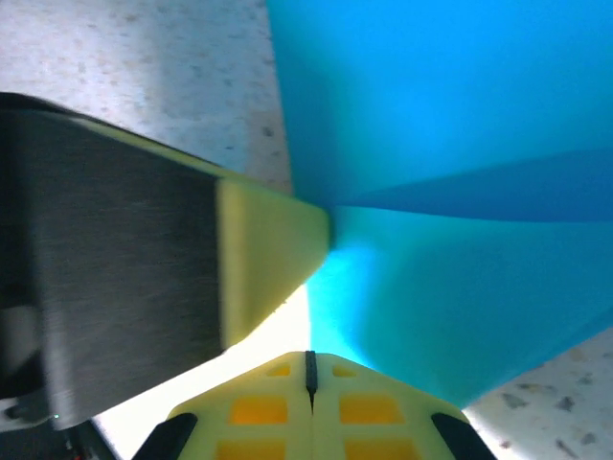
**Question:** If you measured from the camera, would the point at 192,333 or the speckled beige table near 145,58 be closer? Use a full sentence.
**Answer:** Of the point at 192,333 and the speckled beige table near 145,58, the camera is closer to the point at 192,333.

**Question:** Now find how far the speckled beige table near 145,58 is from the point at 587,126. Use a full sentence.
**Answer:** As the crow flies, the point at 587,126 to the speckled beige table near 145,58 is 153 mm.

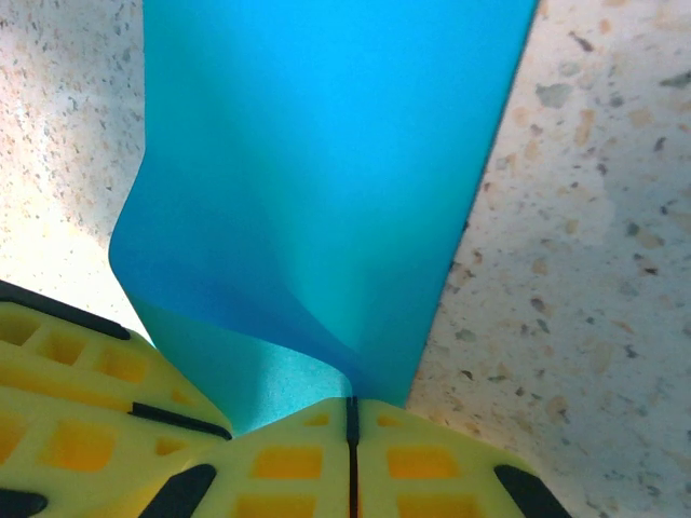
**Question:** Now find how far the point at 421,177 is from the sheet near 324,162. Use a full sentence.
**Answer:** As the crow flies, the sheet near 324,162 to the point at 421,177 is 21 mm.

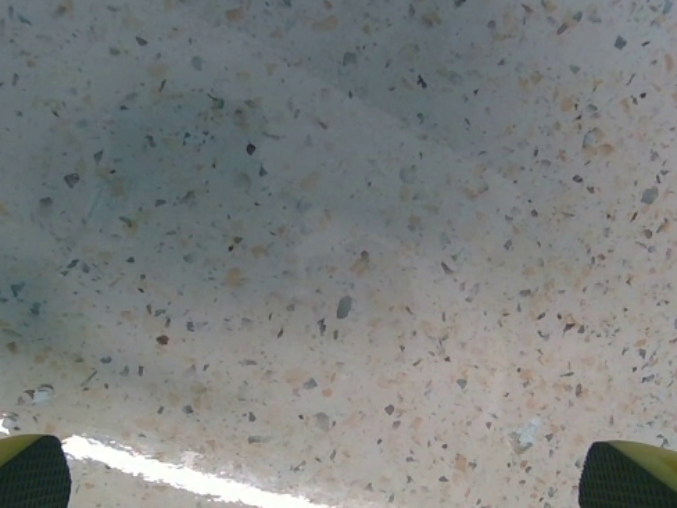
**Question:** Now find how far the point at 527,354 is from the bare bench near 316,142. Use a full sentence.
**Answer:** As the crow flies, the bare bench near 316,142 to the point at 527,354 is 77 mm.

